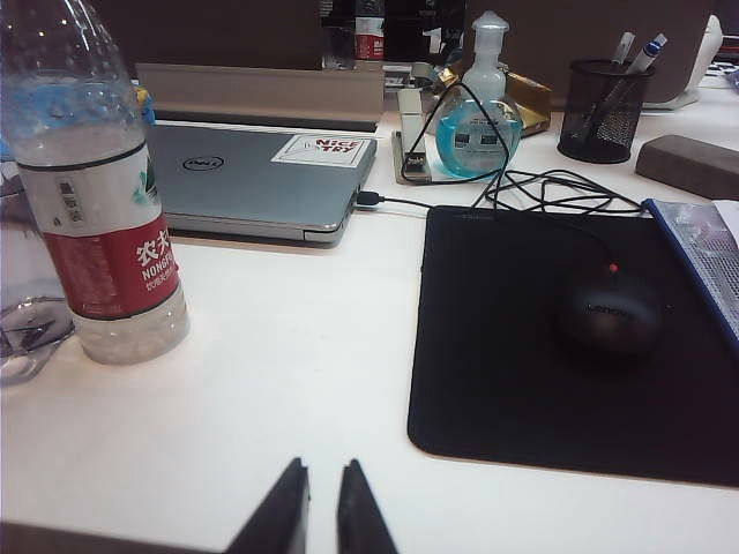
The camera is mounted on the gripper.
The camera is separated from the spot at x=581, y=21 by 704 mm.
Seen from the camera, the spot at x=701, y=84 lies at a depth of 928 mm.
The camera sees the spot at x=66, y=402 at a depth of 292 mm.
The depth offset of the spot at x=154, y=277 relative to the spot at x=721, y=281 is -66 mm.
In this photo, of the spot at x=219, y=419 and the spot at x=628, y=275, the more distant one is the spot at x=628, y=275.
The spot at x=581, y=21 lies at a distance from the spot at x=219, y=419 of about 692 mm.
